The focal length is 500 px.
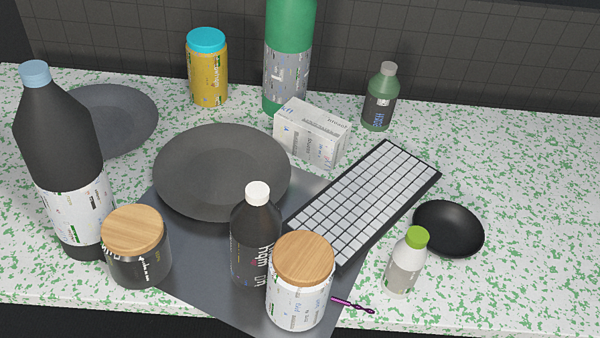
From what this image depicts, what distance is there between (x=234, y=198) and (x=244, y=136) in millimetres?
145

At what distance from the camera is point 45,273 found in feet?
2.342

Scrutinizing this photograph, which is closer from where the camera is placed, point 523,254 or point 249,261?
point 249,261

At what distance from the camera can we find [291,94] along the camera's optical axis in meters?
0.949

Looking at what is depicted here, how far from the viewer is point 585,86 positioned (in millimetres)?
1205

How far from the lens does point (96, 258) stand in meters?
0.733

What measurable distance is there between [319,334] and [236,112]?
0.488m

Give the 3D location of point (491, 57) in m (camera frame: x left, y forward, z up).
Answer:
(-0.446, 1.155, 0.259)

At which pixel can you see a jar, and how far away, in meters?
(299, 279), 0.595 meters

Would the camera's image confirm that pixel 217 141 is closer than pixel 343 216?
No

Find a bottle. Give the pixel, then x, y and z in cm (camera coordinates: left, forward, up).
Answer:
[406, 263], at (-14.4, 67.2, -12.8)

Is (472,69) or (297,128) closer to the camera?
(297,128)

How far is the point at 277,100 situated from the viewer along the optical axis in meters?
0.960

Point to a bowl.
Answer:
(450, 229)

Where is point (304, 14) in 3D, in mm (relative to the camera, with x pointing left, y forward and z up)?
(-7, 834, 259)

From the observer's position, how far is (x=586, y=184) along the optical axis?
94.4 centimetres

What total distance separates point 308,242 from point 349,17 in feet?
2.085

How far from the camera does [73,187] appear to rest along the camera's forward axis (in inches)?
24.47

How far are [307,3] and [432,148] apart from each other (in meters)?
0.372

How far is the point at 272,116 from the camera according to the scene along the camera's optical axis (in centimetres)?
99.3
